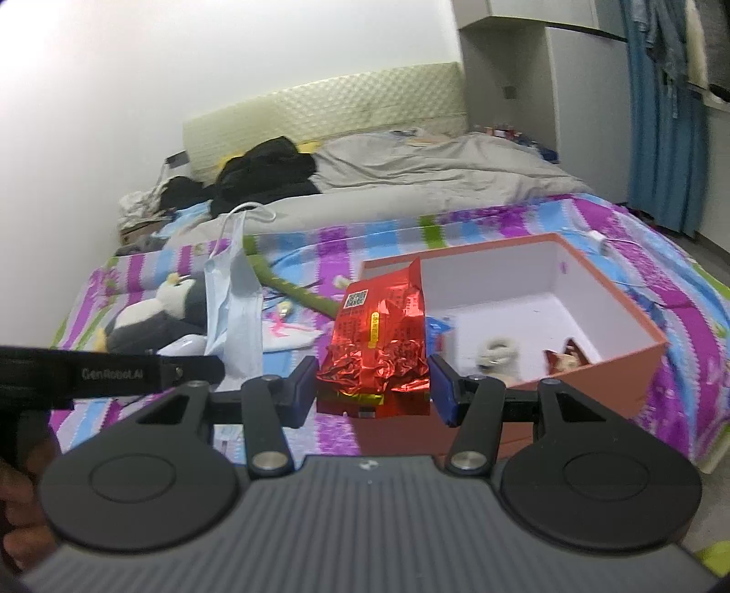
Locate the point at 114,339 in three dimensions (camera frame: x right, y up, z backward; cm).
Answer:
(-49.2, -11.2, -50.9)

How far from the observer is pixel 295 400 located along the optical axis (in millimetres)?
96

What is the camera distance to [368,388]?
13.0 cm

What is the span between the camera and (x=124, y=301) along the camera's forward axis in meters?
0.833

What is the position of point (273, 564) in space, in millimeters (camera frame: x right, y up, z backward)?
(-13, -39, -33)

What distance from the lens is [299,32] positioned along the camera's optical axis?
1666 millimetres

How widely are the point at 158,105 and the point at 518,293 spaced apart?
2.381 m

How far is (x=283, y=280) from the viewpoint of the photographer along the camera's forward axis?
0.721 metres

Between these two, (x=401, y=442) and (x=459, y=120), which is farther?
(x=459, y=120)

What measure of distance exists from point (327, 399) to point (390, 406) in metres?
0.026

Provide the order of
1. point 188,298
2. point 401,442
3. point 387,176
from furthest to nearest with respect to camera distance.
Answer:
point 387,176, point 188,298, point 401,442

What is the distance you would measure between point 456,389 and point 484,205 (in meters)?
0.849

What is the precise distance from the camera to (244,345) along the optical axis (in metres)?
0.200

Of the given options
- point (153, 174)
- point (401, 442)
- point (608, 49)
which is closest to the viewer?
point (401, 442)

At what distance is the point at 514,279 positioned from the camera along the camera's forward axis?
1.796 ft

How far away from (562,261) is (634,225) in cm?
33.2

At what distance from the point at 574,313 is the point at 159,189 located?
7.132 feet

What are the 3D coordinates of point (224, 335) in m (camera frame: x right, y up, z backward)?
(-0.098, -0.036, -0.210)

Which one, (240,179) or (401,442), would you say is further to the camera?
(240,179)

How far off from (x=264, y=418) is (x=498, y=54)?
8.029 ft

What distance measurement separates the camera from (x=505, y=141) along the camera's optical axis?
50.17 inches

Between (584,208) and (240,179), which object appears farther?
(240,179)

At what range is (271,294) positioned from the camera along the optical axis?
0.723 metres
